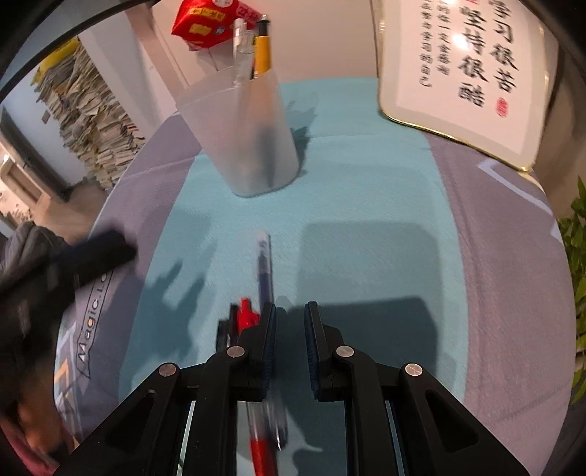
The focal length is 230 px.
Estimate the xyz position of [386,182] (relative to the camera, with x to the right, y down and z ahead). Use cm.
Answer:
(7.6, -5.3, 16.3)

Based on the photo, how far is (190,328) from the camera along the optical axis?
0.467ft

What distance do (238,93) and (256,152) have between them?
0.047 metres

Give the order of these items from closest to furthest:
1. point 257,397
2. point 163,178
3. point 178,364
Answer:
point 257,397 < point 178,364 < point 163,178

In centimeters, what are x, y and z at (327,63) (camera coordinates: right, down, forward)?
(8.5, -44.2, 39.5)

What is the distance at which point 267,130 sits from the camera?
0.437 feet

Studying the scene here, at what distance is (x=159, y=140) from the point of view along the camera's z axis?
30.1 cm

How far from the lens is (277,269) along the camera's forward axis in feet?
0.490

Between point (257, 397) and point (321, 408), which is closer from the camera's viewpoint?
point (257, 397)

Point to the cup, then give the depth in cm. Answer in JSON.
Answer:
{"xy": [252, 147], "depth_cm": 14.0}

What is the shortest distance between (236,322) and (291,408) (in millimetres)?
64

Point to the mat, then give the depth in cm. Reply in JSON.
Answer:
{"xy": [366, 175], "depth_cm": 17.0}

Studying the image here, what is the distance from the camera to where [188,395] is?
0.200 ft

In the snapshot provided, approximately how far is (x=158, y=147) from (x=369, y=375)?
0.385 m

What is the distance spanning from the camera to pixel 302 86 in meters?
0.274

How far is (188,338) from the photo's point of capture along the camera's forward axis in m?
0.139

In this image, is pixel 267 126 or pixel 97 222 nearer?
pixel 267 126

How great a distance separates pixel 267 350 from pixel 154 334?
0.121m

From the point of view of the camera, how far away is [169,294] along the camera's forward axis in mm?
159
